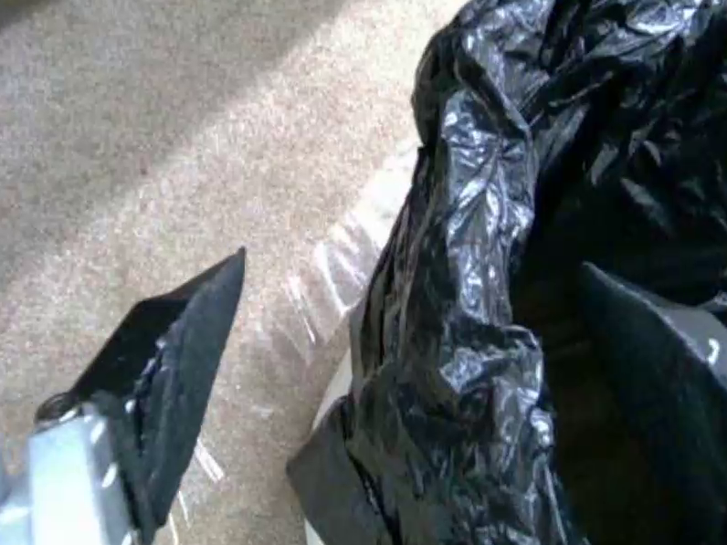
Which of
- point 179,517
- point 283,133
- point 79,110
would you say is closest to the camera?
point 179,517

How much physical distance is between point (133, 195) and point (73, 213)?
0.139 ft

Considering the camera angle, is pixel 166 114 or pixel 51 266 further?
pixel 166 114

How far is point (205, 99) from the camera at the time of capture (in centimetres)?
41.1

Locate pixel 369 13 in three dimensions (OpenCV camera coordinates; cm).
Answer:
(0.7, -22.3, 51.8)

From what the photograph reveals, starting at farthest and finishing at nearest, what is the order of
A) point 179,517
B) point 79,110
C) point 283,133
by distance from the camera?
point 283,133 > point 79,110 > point 179,517

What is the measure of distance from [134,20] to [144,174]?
0.12 metres

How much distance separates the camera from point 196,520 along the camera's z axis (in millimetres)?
311

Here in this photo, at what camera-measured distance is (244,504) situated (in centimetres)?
32.3

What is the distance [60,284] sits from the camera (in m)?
0.33

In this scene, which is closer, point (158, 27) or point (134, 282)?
point (134, 282)

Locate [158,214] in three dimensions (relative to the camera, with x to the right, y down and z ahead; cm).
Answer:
(-16.5, -3.5, 36.5)

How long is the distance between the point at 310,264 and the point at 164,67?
18.6cm

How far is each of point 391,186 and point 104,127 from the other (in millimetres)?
254

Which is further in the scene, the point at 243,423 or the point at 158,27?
the point at 158,27

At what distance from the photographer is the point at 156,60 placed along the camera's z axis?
40.6 cm

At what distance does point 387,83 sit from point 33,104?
32.2cm

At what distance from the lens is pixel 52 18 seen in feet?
1.26

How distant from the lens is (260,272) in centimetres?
38.0

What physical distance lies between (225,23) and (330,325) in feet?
0.81

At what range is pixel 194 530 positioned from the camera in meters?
0.31

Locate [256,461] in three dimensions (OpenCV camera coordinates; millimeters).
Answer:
(-80, 105, 334)

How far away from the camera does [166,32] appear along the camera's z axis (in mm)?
418
